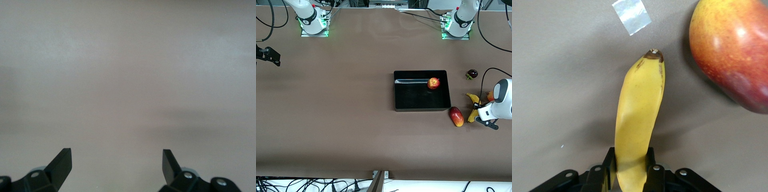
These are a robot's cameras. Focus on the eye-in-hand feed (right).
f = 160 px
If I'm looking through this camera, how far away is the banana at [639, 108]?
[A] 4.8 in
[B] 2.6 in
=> A
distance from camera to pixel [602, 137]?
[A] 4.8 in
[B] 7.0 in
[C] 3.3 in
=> B
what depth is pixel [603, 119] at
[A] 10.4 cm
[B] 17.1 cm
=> B
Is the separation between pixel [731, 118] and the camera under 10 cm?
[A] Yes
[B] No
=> B
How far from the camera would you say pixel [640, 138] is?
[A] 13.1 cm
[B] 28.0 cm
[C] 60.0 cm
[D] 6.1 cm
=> A
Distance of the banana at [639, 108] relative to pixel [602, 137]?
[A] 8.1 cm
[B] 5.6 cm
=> A
